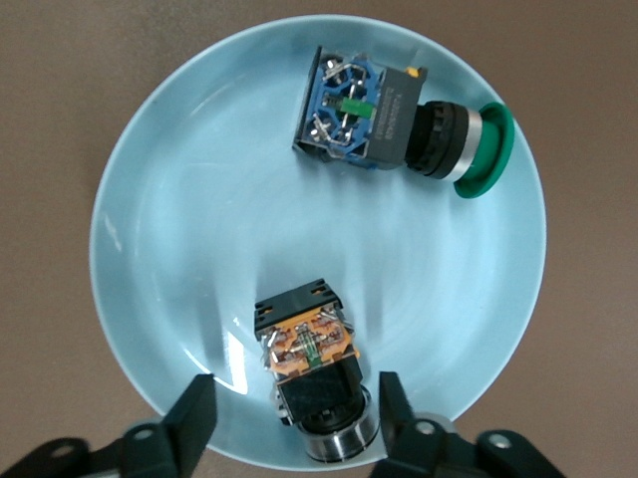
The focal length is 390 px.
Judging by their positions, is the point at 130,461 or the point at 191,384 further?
the point at 191,384

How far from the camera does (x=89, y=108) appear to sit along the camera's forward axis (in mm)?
146

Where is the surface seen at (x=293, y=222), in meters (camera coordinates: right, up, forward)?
(-0.012, 0.009, 0.166)

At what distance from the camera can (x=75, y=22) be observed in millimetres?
140

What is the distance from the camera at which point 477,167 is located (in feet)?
0.493

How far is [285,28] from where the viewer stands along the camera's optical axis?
0.136m

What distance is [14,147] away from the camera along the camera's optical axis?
0.143 m

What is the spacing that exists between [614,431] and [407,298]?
160 mm

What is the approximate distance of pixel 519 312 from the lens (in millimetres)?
179

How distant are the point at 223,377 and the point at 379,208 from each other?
103mm

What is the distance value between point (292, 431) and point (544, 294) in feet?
0.472

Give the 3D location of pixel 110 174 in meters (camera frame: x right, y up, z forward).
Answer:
(-0.072, 0.023, 0.131)

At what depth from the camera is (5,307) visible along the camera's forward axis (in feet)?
0.499

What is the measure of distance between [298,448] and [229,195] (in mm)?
117

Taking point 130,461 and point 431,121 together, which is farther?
point 431,121

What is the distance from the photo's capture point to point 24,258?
0.151 metres

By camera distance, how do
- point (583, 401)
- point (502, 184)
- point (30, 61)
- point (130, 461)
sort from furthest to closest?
1. point (583, 401)
2. point (502, 184)
3. point (30, 61)
4. point (130, 461)

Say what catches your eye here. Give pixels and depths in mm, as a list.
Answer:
- light blue plate [199,250]: 161 mm
- orange switch [304,344]: 151 mm
